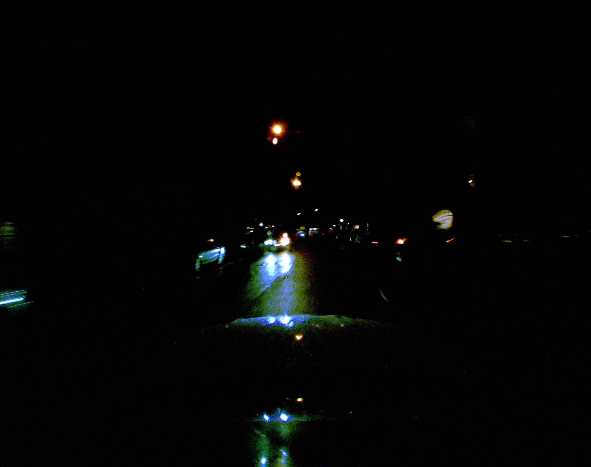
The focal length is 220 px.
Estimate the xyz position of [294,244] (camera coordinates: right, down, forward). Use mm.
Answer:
(-987, 2497, 46893)

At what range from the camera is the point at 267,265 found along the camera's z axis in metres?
10.4

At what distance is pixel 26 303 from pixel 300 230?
1712 inches

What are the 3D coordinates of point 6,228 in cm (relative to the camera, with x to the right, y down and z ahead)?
(-1000, -11, 753)

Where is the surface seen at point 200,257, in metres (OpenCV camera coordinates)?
(-4.61, 1.18, 10.32)

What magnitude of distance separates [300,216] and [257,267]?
3746 cm

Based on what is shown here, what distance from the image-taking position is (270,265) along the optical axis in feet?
34.3

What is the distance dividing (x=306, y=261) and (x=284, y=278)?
3.68m

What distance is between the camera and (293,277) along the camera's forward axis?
747 cm

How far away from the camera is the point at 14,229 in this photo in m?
7.76

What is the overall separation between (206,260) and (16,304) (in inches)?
276

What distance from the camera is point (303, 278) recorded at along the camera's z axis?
7345 mm

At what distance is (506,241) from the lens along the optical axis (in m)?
17.3

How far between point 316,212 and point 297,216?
4.52m

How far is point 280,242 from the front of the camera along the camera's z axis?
20722 mm

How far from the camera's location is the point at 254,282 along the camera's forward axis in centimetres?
703

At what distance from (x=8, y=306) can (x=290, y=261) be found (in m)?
8.94

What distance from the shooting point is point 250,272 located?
877 cm
